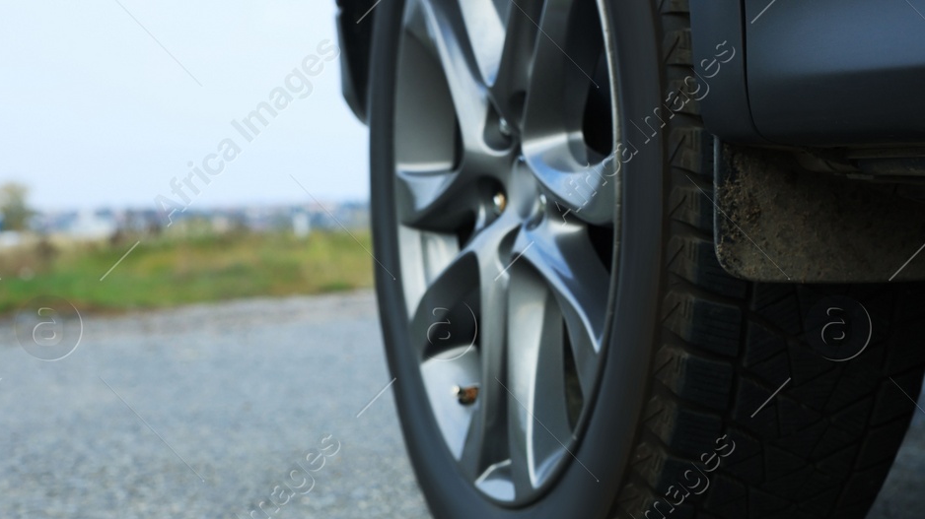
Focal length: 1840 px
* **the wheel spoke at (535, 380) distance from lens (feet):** 4.1
